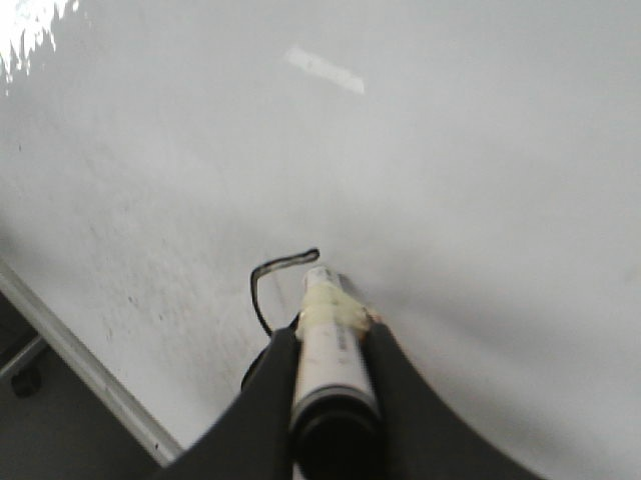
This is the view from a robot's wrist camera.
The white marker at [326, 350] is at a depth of 0.10 meters.
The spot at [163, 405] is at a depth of 0.28 meters.
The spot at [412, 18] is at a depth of 0.17 meters.
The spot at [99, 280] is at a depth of 0.30 meters.
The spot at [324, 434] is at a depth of 0.08 meters.
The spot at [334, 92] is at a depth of 0.19 meters.
